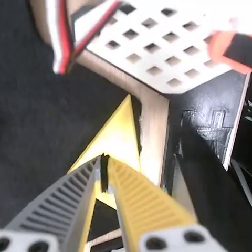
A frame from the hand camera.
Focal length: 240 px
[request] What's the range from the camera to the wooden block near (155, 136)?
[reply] Approx. 143 mm
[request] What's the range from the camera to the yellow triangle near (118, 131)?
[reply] Approx. 137 mm
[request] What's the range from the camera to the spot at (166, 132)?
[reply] Approx. 143 mm
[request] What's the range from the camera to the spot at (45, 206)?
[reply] Approx. 90 mm
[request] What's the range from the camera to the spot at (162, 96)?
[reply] Approx. 131 mm
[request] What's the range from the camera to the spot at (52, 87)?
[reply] Approx. 126 mm
